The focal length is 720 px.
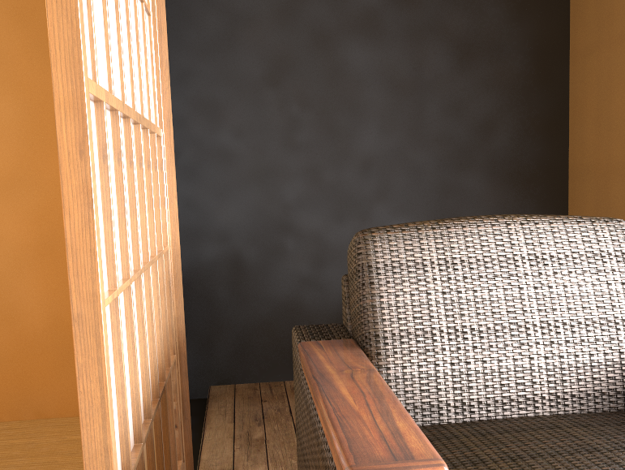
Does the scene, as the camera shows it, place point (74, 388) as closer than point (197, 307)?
Yes

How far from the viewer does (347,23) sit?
120 inches

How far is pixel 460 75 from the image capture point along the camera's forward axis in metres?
3.10

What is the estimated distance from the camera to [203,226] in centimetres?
304

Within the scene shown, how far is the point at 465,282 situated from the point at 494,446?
1.20 ft

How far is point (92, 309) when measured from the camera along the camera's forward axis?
3.08 feet

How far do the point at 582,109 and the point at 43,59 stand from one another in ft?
7.03

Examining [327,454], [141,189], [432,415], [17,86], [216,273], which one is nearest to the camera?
[327,454]

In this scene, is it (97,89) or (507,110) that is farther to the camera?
(507,110)

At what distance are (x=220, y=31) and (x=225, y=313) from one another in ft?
3.84

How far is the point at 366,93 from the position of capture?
307 cm

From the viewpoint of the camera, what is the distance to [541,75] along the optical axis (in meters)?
3.14

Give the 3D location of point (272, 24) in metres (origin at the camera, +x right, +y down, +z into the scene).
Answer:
(-0.16, -0.86, 3.01)

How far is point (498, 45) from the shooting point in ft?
10.2

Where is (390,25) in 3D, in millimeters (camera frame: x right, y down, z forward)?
(326, -873, 3056)

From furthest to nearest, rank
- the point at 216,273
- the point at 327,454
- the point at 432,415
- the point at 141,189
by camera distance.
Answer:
the point at 216,273
the point at 141,189
the point at 432,415
the point at 327,454

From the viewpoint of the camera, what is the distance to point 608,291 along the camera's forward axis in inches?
58.3

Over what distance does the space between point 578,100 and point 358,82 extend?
936 mm

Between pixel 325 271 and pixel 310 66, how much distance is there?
0.86m

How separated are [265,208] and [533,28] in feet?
4.53

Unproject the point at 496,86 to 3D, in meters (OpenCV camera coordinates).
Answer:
(0.79, -0.64, 3.12)

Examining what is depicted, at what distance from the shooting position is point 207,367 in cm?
308

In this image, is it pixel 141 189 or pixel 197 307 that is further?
pixel 197 307
